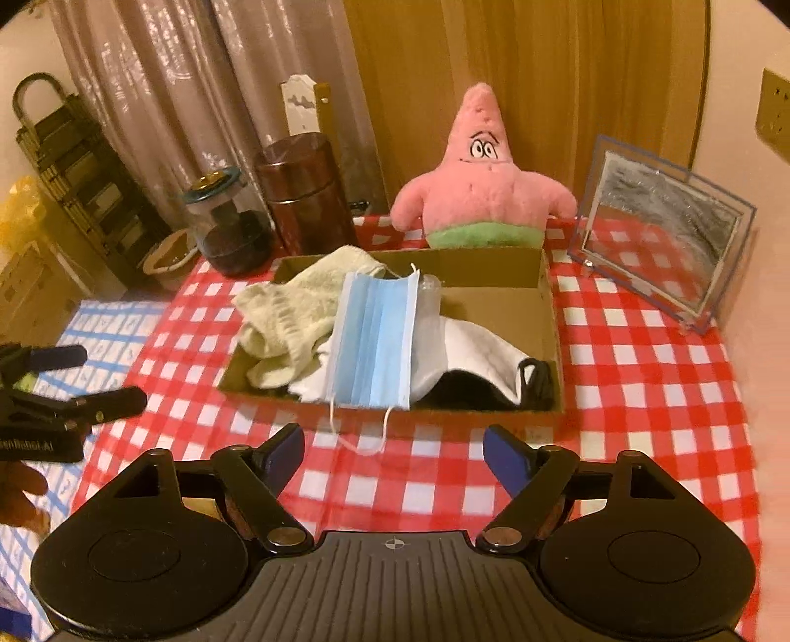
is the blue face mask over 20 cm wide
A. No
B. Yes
A

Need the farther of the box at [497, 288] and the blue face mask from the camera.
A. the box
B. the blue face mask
A

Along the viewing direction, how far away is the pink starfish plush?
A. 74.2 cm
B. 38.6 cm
B

